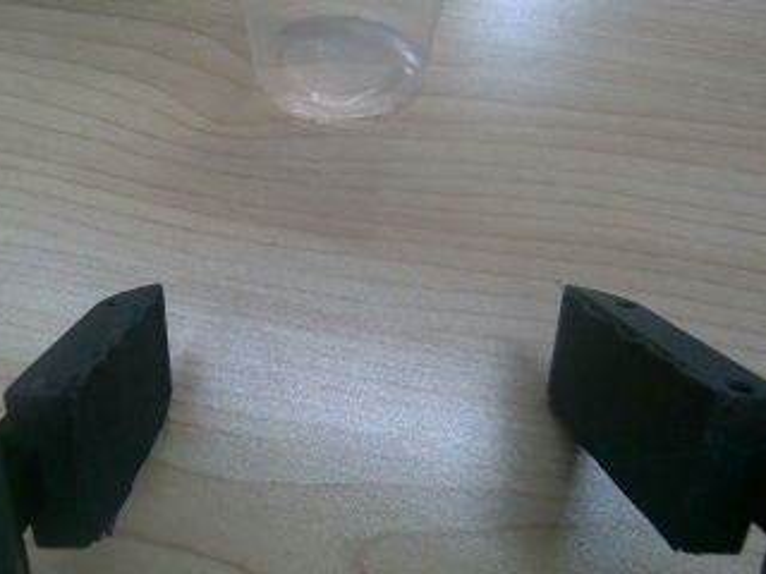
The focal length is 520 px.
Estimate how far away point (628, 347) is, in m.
0.073
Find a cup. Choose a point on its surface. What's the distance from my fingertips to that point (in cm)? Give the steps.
Where the fingertips would meet: pixel (355, 326), depth ≈ 11.2 cm
Cup: pixel (338, 49), depth ≈ 15.6 cm
Forward = object depth - fingertip depth = 15.6 - 11.2 = 4.4 cm
Right of the fingertips ≈ -0.2 cm
Down from the fingertips ≈ -8.0 cm
Straight-line distance = √(forward² + right² + down²) = √(4.4² + (-0.2)² + (-8.0)²) = 9.1 cm
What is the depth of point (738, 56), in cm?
15.4
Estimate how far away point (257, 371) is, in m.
0.108
